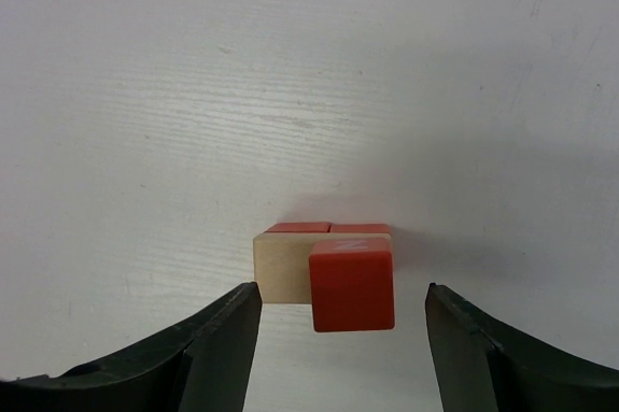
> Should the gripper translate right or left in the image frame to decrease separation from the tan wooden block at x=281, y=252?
left
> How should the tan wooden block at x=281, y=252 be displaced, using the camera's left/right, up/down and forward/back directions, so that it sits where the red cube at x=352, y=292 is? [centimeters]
right 2.9 cm; down 1.3 cm; back 2.9 cm
